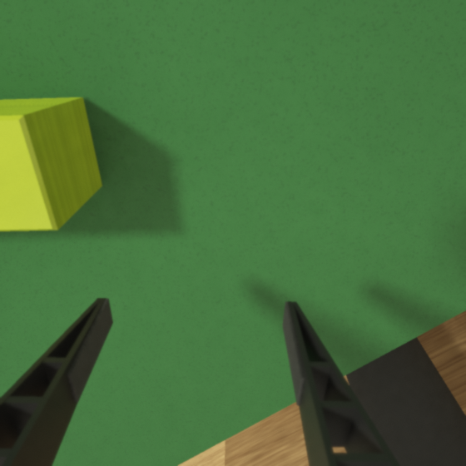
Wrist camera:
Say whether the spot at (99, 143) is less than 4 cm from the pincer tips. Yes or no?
No
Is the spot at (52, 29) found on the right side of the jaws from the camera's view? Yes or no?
No
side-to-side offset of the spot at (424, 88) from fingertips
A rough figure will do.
Right: 9 cm
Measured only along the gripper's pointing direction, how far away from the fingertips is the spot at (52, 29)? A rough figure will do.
Roughly 7 cm
